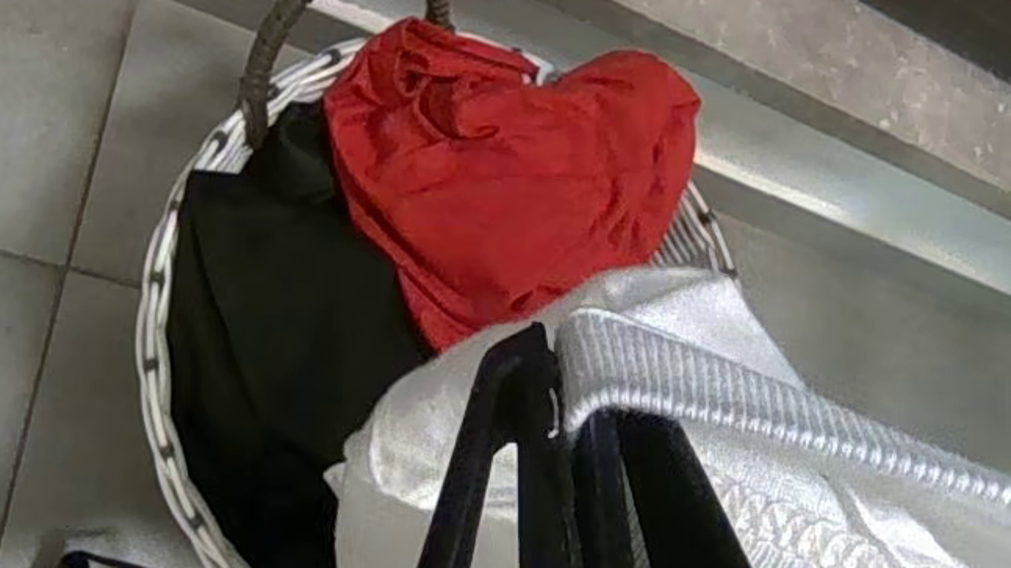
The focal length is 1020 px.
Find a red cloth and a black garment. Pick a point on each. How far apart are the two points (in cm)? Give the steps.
Red cloth: pixel (510, 179), depth ≈ 54.1 cm
Black garment: pixel (296, 338), depth ≈ 53.3 cm
Offset across the image ≈ 14.1 cm
Depth offset = 54.1 - 53.3 = 0.8 cm
Distance = √(offset across the image² + depth offset²) = √(14.1² + 0.8²) = 14.1 cm
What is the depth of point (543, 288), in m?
0.549
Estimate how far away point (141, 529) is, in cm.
81.4
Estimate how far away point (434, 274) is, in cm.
54.7
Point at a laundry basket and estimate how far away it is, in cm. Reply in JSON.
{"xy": [268, 93], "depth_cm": 53.2}
